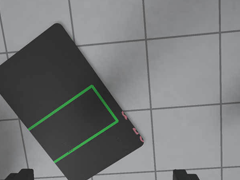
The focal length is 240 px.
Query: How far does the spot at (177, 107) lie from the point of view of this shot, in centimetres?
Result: 13.8 cm
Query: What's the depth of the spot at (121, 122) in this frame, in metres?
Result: 0.141 m
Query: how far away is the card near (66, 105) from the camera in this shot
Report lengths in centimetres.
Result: 14.1 cm
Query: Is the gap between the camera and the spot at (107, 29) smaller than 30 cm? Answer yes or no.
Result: Yes
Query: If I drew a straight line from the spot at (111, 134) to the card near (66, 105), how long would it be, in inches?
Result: 1.2 in
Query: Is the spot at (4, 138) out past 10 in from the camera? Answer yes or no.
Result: No
